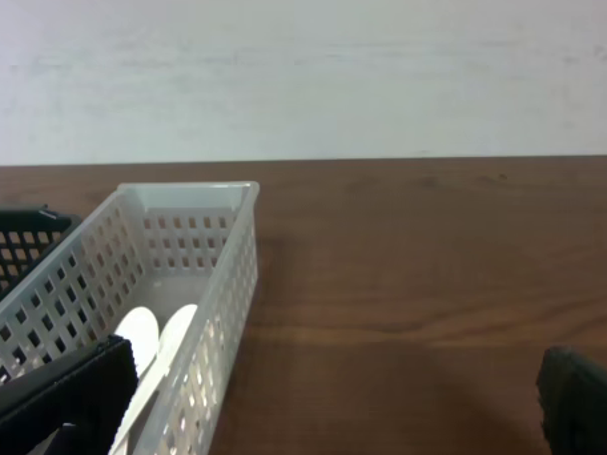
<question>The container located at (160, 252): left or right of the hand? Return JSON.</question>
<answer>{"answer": "left"}</answer>
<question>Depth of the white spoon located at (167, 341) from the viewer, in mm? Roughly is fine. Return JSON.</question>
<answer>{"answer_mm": 305}</answer>
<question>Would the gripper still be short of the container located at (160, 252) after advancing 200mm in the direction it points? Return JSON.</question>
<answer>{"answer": true}</answer>
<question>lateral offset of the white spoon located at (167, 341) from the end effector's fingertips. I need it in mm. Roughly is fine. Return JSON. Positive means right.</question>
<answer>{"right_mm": -119}</answer>
